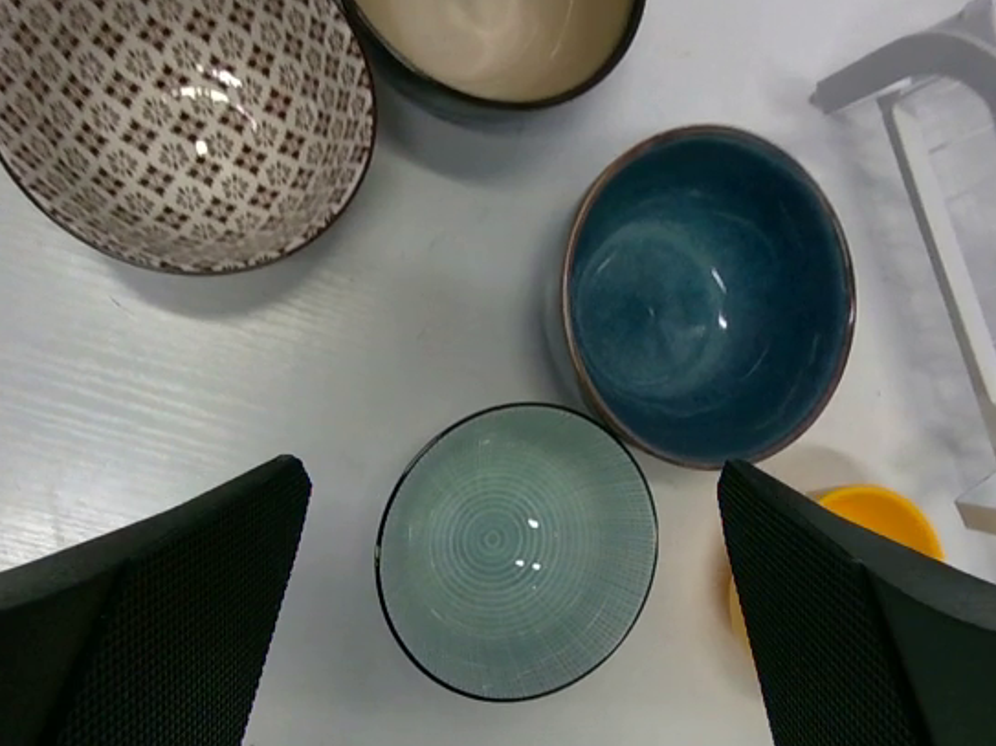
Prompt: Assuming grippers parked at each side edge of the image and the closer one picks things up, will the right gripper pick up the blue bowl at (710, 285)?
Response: yes

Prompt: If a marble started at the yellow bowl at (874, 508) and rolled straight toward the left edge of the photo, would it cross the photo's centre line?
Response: yes

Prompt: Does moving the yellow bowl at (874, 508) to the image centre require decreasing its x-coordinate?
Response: yes

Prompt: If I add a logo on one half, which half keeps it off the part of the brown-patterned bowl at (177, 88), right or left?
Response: right

